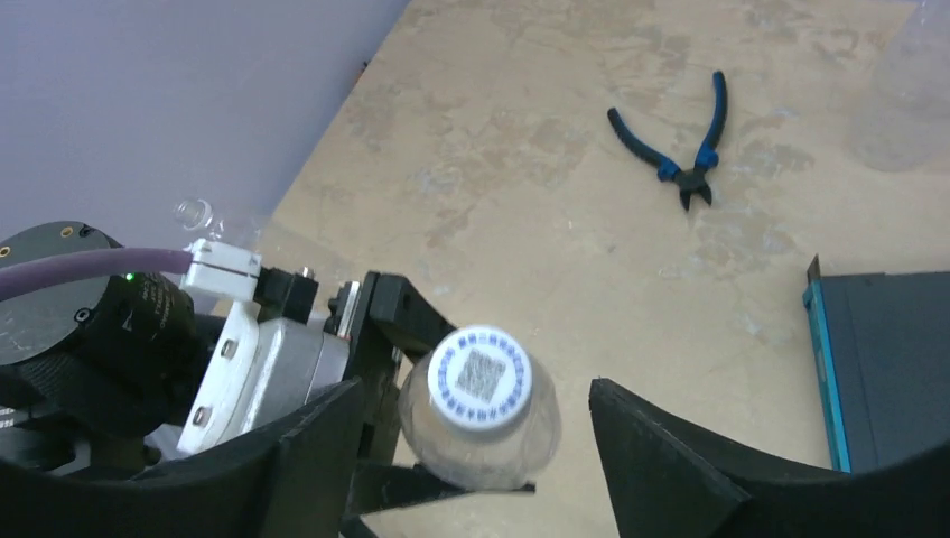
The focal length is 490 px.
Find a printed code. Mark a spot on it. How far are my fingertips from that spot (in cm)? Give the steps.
Where the fingertips would meet: pixel (475, 395), depth ≈ 14.6 cm
Printed code: pixel (483, 370), depth ≈ 13.3 cm
Ahead = object depth - fingertip depth = 13.3 - 14.6 = -1.3 cm
Right of the fingertips ≈ 0.2 cm
Down from the fingertips ≈ -1.0 cm
Straight-line distance = sqrt(ahead^2 + right^2 + down^2) = sqrt((-1.3)^2 + 0.2^2 + (-1.0)^2) = 1.7 cm
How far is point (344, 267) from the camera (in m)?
0.63
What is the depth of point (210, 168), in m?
0.65
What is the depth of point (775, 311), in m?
0.41
